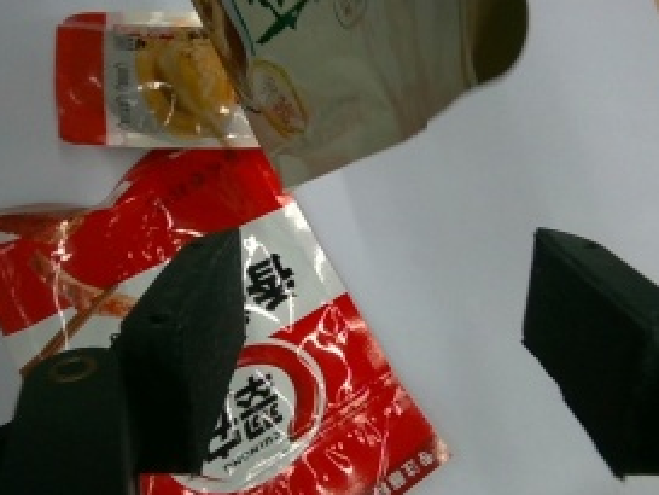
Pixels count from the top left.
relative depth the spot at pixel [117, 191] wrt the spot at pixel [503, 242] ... -6.3 cm
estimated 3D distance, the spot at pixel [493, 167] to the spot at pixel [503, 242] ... 4.8 cm
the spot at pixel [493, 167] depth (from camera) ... 32.9 cm
